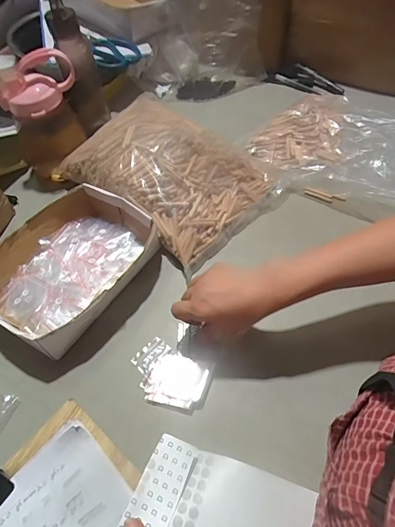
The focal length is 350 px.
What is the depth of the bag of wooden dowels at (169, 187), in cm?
61.3
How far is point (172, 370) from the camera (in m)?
0.443
